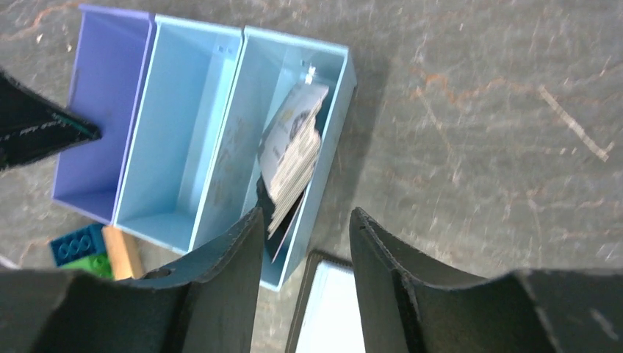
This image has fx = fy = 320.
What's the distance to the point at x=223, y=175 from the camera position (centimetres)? 24.3 centimetres
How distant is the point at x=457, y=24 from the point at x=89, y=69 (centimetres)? 30.9 centimetres
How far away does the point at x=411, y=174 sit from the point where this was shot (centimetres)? 26.3 centimetres
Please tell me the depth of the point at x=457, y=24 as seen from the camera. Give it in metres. 0.252 metres
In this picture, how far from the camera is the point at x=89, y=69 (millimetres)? 270 millimetres
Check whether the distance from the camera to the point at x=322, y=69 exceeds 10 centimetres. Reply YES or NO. YES
